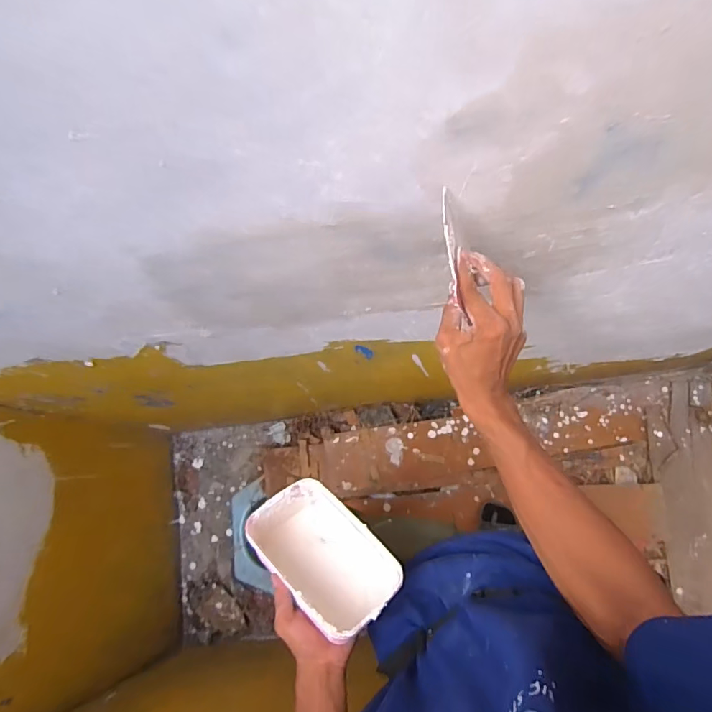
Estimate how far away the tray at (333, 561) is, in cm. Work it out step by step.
Endpoints: (270, 497), (376, 618)
Physical size ≈ 20.0 cm
Size in the image = √((376 − 270)² + (618 − 497)²) = 161 px
Focal length ≈ 470 px
Depth = focal length × physical size ÷ size in the image = 470 × 20.0 ÷ 161 = 58.4 cm
